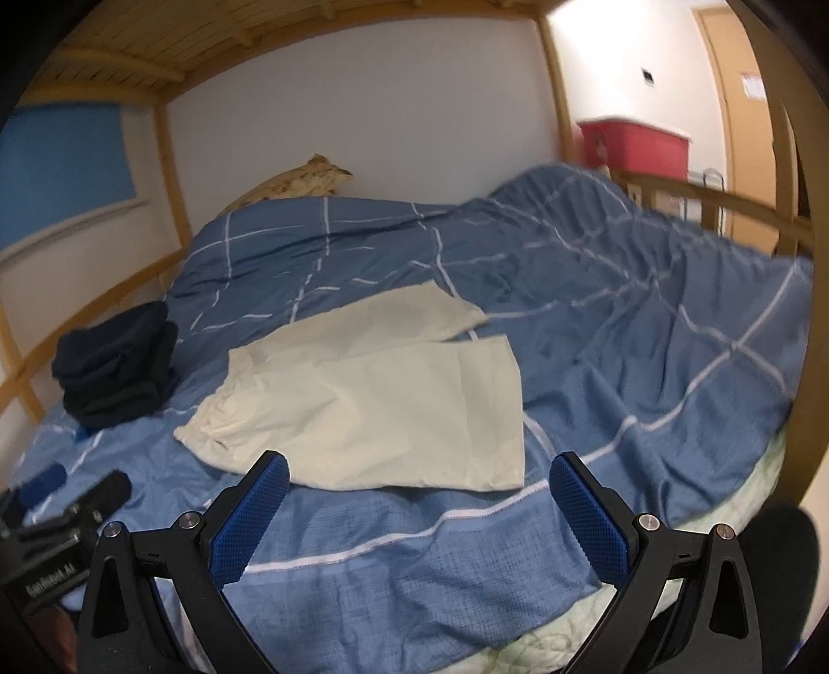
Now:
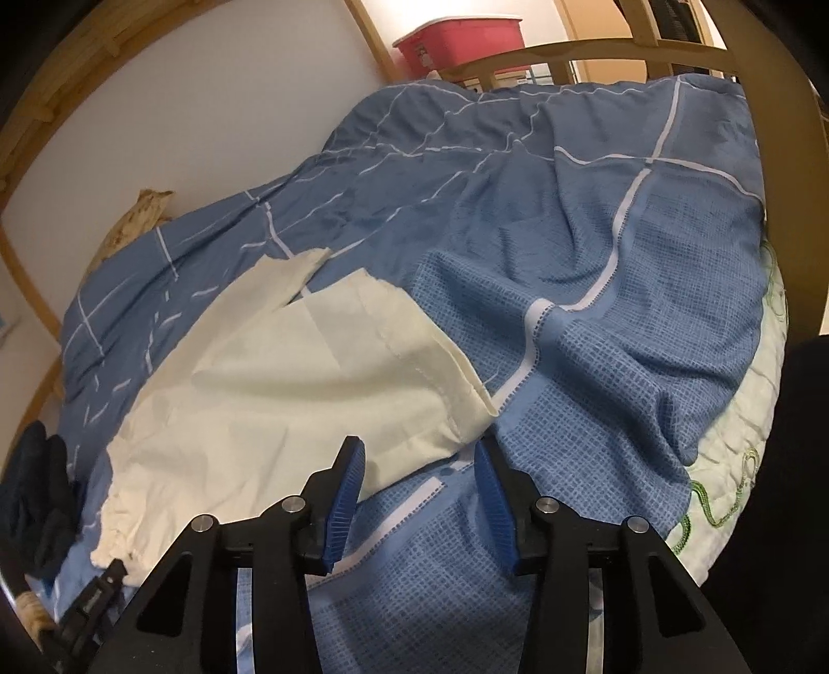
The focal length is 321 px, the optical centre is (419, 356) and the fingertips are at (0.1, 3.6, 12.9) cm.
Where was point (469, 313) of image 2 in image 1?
[593, 407]
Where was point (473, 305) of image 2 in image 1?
[596, 404]
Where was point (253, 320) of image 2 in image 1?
[409, 340]
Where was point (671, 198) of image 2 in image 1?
[730, 381]
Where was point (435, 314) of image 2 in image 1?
[575, 401]
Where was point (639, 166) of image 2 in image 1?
[724, 348]
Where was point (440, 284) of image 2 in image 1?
[584, 386]
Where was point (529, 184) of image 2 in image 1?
[652, 330]
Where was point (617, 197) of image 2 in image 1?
[699, 367]
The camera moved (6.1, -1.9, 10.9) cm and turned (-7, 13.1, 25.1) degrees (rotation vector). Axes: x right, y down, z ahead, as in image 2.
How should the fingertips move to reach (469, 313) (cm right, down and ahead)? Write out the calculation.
Match in image 1: (593, 407)
Lens distortion: too large to triangulate
Depth: about 14.6 cm
Right of the camera = (x - centre x) * depth / focal length = (469 - 419) * 14.6 / 321 = 2.3 cm
Down from the camera = (y - centre y) * depth / focal length = (313 - 356) * 14.6 / 321 = -2.0 cm
Offset = (right, down, depth) - fingertips = (2.3, -2.0, 14.6) - (0.1, 3.6, 12.9) = (2.2, -5.6, 1.7) cm
Between the fingers? no
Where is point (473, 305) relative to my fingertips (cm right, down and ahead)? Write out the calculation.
Match in image 1: (596, 404)
Lens distortion: too large to triangulate
Depth: about 14.1 cm
Right of the camera = (x - centre x) * depth / focal length = (473 - 419) * 14.1 / 321 = 2.4 cm
Down from the camera = (y - centre y) * depth / focal length = (305 - 356) * 14.1 / 321 = -2.2 cm
Offset = (right, down, depth) - fingertips = (2.4, -2.2, 14.1) - (0.1, 3.6, 12.9) = (2.3, -5.8, 1.2) cm
Between the fingers? no
